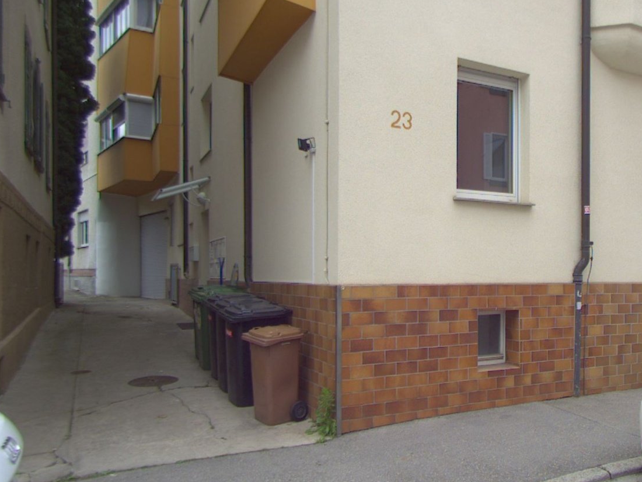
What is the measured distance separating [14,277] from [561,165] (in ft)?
25.7

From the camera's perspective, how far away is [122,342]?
10021 millimetres

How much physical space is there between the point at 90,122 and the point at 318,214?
18.0 m

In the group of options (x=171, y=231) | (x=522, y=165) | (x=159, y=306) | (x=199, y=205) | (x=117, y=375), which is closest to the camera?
(x=522, y=165)

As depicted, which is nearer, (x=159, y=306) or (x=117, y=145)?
(x=159, y=306)

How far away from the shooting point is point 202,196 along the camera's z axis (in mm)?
12168

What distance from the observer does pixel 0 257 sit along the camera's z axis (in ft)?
25.2

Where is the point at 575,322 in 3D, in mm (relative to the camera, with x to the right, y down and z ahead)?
(3033, 928, 6446)

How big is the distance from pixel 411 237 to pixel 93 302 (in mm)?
13200

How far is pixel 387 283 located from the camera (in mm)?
5651

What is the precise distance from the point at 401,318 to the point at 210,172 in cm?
667

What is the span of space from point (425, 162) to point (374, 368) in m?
2.07

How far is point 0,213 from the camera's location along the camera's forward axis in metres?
7.65

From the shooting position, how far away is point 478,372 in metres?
5.94

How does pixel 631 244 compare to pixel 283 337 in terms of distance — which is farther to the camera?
pixel 631 244

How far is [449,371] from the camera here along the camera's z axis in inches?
227

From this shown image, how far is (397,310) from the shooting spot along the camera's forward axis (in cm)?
565

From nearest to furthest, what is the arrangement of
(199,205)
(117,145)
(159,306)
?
1. (199,205)
2. (159,306)
3. (117,145)

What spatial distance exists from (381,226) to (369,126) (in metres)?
0.94

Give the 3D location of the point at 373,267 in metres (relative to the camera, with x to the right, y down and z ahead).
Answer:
(0.52, 0.25, 5.63)

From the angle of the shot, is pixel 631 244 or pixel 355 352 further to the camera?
pixel 631 244

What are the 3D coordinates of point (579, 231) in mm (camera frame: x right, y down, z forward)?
(3076, -124, 6504)

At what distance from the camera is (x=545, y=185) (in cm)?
645
